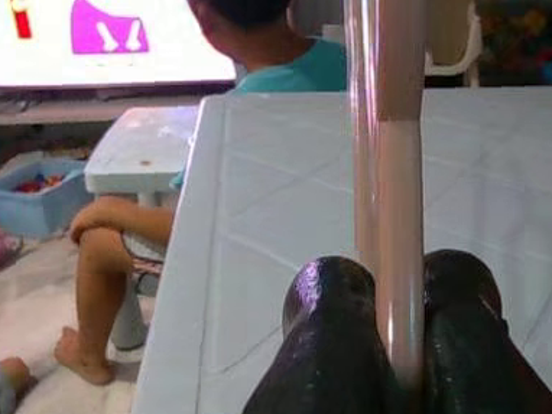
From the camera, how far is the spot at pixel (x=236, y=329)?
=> around 28.5 cm
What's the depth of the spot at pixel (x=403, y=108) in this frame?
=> around 8.4 cm
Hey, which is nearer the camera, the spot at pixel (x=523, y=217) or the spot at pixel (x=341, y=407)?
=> the spot at pixel (x=341, y=407)
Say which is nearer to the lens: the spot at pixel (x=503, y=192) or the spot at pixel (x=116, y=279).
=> the spot at pixel (x=503, y=192)
